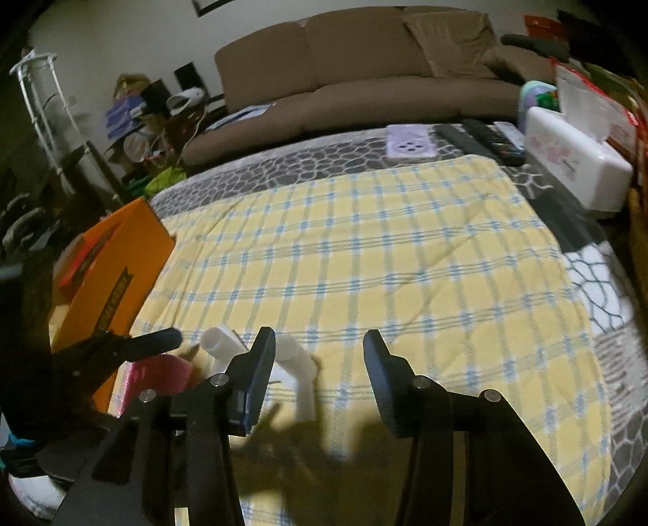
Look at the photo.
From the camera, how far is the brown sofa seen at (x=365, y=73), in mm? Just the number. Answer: 1033
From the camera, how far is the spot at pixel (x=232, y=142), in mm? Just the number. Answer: 893
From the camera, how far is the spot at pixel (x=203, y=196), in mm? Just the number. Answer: 436
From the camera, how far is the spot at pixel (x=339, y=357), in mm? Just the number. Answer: 167
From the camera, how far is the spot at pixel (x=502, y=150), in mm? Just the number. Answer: 268
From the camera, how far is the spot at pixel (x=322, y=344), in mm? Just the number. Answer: 177
